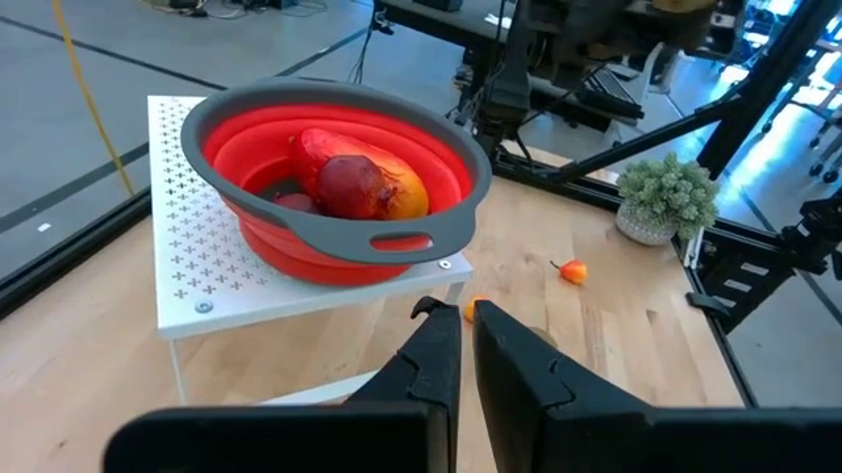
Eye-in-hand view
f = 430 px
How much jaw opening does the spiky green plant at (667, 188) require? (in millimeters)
98mm
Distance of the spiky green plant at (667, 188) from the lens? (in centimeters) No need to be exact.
62cm
